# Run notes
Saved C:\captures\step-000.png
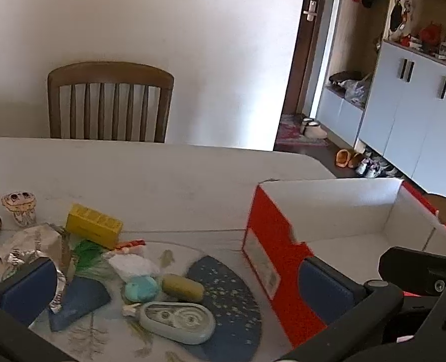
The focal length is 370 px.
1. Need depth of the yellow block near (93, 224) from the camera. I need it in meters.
0.46 meters.
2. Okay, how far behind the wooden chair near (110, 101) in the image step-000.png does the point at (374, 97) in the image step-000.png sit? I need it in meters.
1.31 meters.
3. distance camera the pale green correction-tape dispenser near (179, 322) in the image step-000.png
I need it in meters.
0.38 meters.
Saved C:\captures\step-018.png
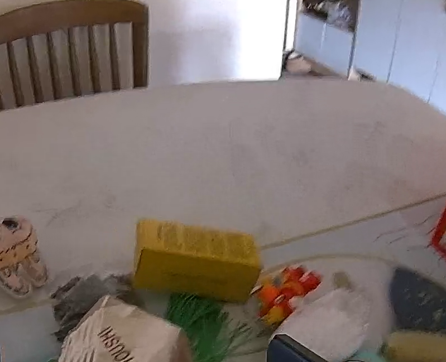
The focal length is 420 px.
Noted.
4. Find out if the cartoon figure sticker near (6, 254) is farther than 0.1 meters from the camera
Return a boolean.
True
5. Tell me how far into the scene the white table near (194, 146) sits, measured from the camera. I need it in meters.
0.40 meters.
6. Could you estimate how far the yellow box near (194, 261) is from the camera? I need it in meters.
0.23 meters.
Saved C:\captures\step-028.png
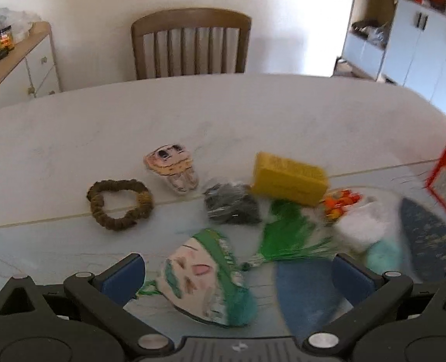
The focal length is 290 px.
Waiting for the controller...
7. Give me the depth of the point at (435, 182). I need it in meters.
0.31 meters.
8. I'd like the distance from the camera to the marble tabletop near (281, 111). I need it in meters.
0.43 meters.
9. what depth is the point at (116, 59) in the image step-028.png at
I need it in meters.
1.04 meters.
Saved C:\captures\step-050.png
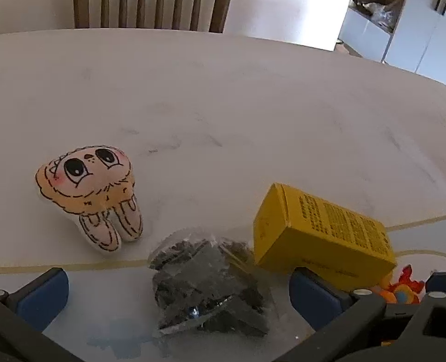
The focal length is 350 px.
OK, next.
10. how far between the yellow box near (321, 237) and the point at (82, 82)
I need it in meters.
0.23 meters.
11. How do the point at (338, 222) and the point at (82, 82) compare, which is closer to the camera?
The point at (338, 222).
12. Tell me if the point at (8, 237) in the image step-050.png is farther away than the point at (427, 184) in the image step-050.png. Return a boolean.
False
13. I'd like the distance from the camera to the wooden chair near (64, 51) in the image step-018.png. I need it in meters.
1.00 meters.
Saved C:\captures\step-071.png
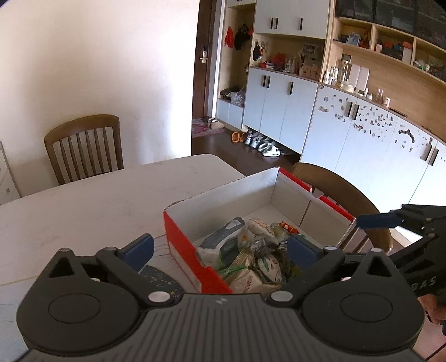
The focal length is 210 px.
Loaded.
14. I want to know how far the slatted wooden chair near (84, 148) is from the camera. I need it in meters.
0.99 meters.
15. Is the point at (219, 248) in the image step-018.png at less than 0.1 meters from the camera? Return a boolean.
False
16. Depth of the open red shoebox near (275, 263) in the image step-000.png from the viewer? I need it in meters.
0.44 meters.
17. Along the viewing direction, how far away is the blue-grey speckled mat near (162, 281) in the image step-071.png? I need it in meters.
0.32 meters.
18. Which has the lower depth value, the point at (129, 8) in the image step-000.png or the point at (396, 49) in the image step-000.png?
The point at (129, 8) in the image step-000.png.
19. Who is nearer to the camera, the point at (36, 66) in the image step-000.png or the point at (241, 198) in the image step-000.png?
The point at (241, 198) in the image step-000.png.
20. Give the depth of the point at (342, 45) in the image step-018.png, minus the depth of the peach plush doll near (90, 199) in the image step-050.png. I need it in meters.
2.52 meters.
